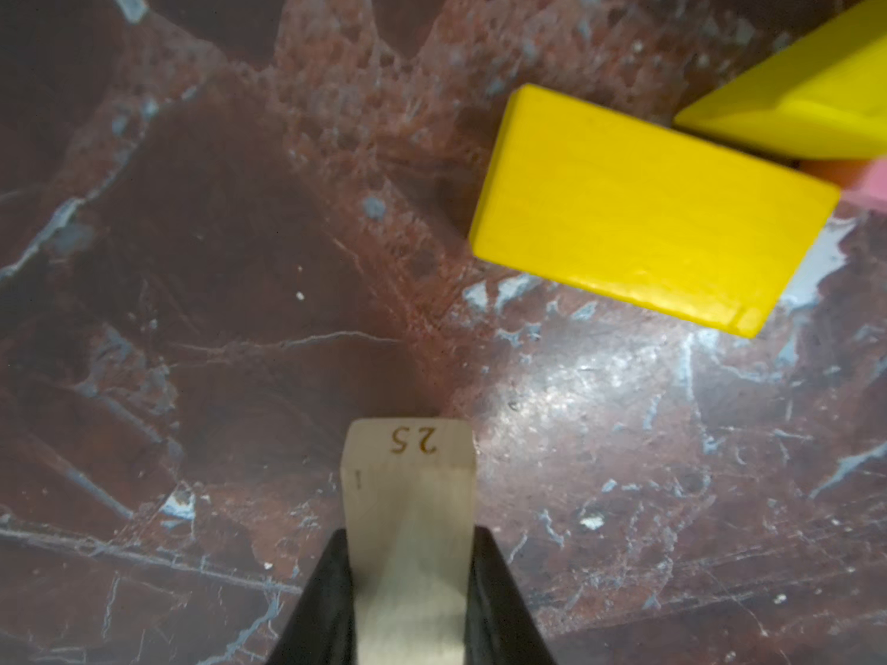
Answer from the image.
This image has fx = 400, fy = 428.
If y coordinates were measured upward from the bottom edge of the photo, which of the pale tan wooden block at (409, 460) or the yellow block at (622, 208) would have the larger y? -> the yellow block
Is the yellow block at (622, 208)'s center x pixel coordinate greater than the pale tan wooden block at (409, 460)'s? -> yes
Suppose the picture is mirrored top-to-bottom. Is the yellow block at (622, 208) then to the right or left of the pale tan wooden block at (409, 460)? -> right
In a NumPy image array indexed as img[row, col] with row 0 at the top, is the row index of the pale tan wooden block at (409, 460) larger than that of the yellow block at (622, 208)? -> yes
